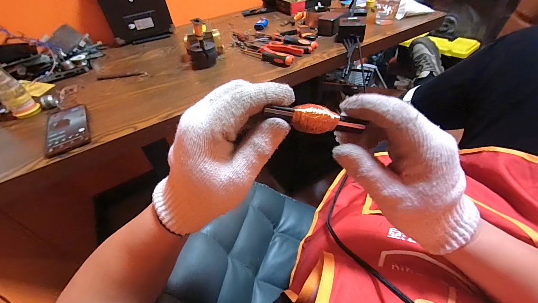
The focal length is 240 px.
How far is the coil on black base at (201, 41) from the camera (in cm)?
66.0
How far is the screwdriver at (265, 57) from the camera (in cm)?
67.5
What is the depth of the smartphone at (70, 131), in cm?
49.6
